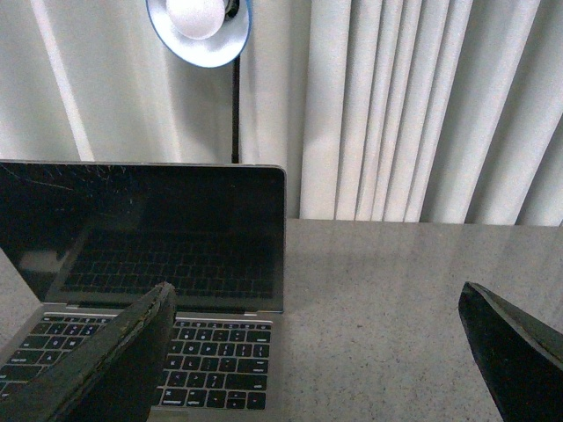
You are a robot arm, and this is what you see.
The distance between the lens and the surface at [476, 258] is 540mm.
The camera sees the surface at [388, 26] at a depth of 453mm.
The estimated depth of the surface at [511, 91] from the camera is 537mm.
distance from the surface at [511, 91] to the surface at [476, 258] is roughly 263mm
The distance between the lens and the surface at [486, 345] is 88mm.
